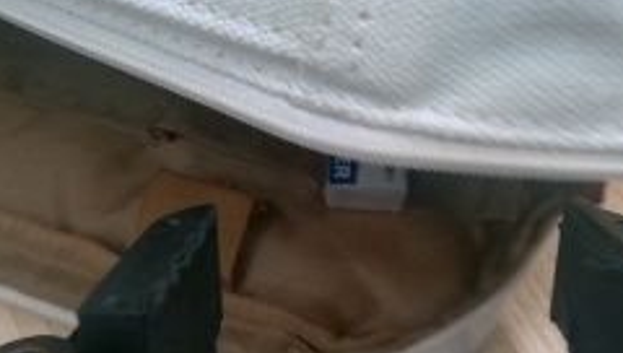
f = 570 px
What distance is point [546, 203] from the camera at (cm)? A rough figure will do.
Its depth is about 11 centimetres.
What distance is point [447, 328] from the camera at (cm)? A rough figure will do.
Its depth is about 12 centimetres.
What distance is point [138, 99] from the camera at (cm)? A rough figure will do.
Its depth is about 15 centimetres.
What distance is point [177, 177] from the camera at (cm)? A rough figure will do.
Its depth is about 14 centimetres.
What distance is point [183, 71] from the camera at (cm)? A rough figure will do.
Its depth is about 8 centimetres.
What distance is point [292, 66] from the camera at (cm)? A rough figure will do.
Its depth is about 7 centimetres.
